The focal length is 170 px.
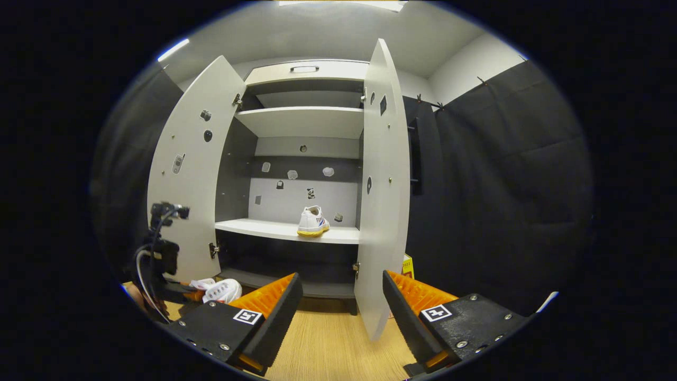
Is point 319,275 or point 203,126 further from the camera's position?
point 319,275

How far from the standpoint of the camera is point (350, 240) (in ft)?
1.514

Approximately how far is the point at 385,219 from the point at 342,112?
45.5cm

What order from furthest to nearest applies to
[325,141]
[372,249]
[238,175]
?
[325,141], [238,175], [372,249]

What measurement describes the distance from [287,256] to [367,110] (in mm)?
745

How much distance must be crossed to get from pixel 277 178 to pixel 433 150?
95.6 centimetres

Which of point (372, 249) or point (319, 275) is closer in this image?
point (372, 249)

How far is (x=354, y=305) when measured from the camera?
0.447 m

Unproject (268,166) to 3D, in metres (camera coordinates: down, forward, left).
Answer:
(-0.154, 0.756, 0.339)

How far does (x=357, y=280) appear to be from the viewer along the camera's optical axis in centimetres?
41.3

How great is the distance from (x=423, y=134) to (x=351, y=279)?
1045mm

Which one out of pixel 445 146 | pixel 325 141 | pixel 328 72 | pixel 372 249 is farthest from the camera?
pixel 445 146

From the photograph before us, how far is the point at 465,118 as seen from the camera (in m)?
0.748

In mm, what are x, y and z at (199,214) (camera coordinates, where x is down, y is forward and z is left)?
(66, 367, 408)

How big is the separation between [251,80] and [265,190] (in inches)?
22.55

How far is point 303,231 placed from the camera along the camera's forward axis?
16.81 inches

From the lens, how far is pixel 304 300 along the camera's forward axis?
529 mm

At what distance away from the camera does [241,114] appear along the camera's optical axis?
1.582 ft

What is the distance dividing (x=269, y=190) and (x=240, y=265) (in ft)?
1.345

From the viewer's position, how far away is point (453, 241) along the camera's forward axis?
0.792 metres

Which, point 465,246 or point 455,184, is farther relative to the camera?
point 455,184

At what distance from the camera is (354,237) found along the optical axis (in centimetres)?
49.2

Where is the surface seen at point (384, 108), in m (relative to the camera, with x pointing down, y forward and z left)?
(-0.183, 0.272, -0.085)
